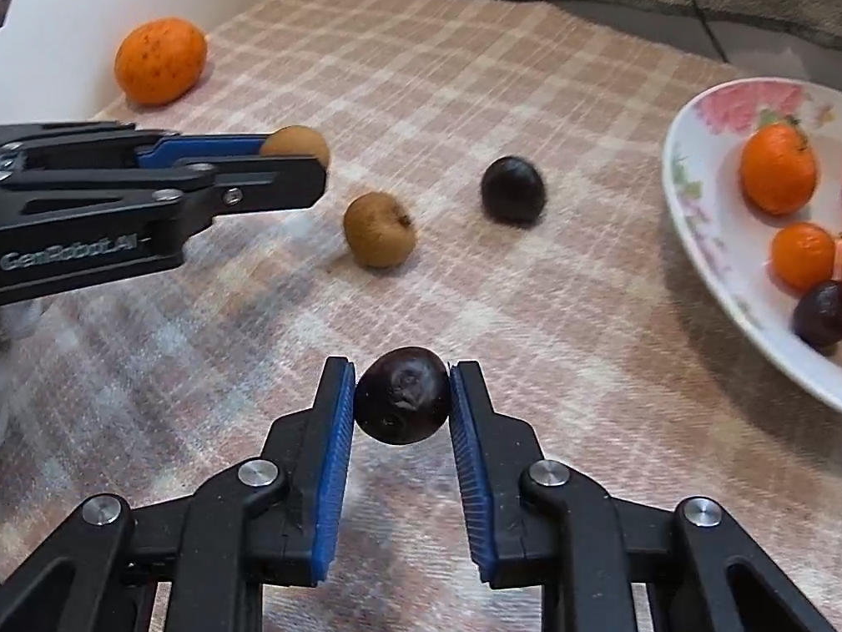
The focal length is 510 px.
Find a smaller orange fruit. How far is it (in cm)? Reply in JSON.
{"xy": [778, 168], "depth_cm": 15.9}
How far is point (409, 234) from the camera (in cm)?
19.4
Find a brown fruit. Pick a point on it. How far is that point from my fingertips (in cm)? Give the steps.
Where the fingertips would meet: at (399, 386), depth ≈ 12.9 cm
Brown fruit: at (380, 232), depth ≈ 18.9 cm
Ahead = object depth - fingertip depth = 18.9 - 12.9 = 6.0 cm
Right of the fingertips ≈ -0.6 cm
Down from the fingertips ≈ -4.1 cm
Straight-line distance = √(ahead² + right² + down²) = √(6.0² + (-0.6)² + (-4.1)²) = 7.3 cm
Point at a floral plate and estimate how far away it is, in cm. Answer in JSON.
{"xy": [737, 255], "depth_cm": 15.6}
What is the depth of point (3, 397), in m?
0.137
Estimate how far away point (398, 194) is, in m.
0.229
